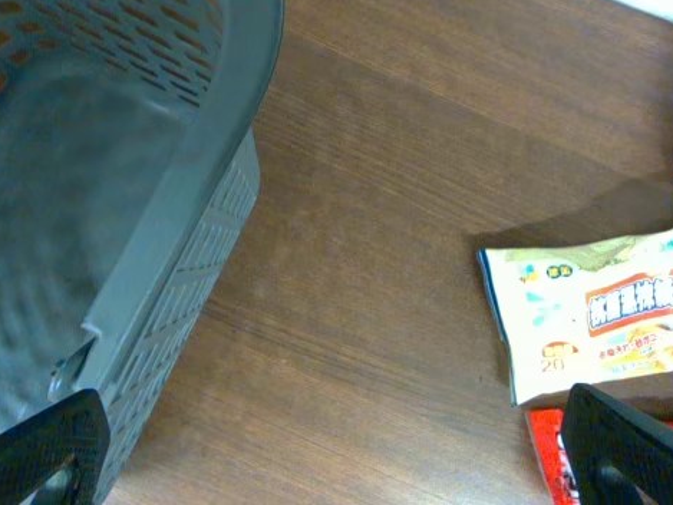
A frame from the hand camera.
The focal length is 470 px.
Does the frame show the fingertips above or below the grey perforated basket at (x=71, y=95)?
below
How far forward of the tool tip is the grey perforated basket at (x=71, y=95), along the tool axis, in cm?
about 35.0 centimetres
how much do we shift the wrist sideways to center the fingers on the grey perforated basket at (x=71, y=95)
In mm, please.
left by 234 millimetres
